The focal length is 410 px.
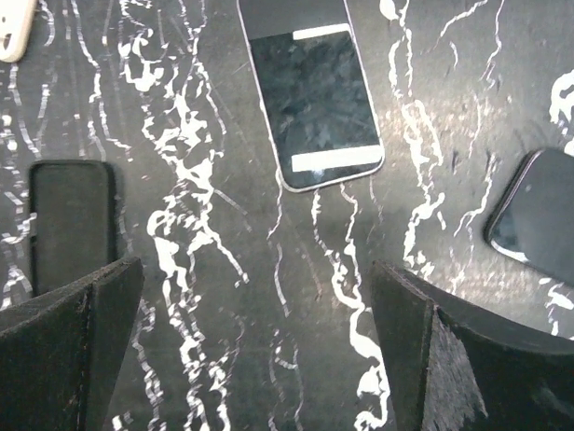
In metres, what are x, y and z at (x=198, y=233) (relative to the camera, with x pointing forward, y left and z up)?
(0.306, 0.068, -0.014)

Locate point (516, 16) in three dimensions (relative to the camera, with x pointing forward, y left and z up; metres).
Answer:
(0.253, -0.142, 0.123)

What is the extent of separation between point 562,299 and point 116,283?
26.8 cm

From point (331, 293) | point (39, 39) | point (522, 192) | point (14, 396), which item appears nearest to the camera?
point (14, 396)

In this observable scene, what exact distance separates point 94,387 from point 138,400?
0.837 feet

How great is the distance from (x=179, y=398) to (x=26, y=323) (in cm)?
27.2

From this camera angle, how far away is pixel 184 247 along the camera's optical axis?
309mm

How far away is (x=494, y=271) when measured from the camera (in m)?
0.267

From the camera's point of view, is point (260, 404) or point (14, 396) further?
point (260, 404)

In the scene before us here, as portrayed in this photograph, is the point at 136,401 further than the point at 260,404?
Yes

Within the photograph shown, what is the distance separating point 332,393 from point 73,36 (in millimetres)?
340

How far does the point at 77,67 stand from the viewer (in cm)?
31.5

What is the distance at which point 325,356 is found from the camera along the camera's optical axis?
0.295 meters

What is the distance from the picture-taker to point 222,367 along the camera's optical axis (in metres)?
0.311

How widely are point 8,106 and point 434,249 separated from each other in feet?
1.172

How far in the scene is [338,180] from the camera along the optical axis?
0.281m

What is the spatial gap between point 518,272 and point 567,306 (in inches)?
1.42

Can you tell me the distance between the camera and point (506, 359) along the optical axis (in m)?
0.064

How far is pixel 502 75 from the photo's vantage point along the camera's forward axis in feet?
0.842

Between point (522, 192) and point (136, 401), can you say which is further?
point (136, 401)

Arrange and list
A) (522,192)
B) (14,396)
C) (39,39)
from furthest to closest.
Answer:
(39,39), (522,192), (14,396)

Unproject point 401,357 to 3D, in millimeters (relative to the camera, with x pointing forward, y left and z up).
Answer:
(115, -32, -40)

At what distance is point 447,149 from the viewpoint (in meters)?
0.267
